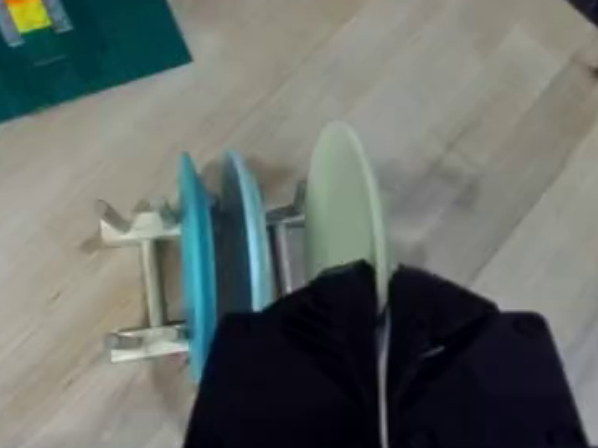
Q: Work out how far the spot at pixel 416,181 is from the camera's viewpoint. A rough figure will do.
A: About 0.39 meters.
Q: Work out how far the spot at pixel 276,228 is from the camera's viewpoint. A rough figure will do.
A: About 0.37 meters.
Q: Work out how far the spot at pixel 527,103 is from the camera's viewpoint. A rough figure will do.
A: About 0.41 meters.
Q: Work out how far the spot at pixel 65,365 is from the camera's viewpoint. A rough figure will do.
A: About 0.36 meters.
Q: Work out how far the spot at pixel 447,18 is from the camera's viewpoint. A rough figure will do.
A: About 0.42 meters.
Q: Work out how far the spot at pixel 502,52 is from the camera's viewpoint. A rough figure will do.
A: About 0.42 meters.
